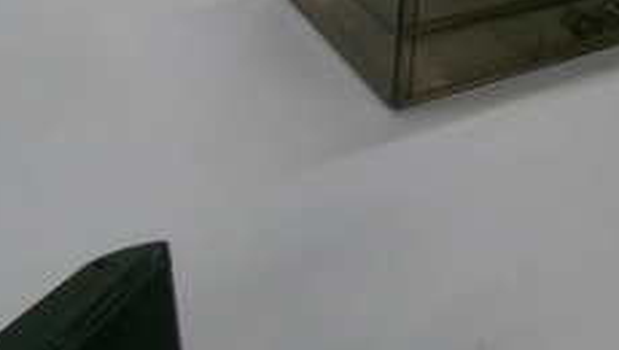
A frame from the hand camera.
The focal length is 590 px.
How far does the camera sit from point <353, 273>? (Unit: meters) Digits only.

0.197

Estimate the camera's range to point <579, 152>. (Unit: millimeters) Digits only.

238

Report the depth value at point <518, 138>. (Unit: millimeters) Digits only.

246

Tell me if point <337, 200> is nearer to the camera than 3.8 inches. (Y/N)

N.

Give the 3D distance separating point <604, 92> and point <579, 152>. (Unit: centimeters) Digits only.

5.0

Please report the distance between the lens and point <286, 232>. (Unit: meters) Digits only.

0.212

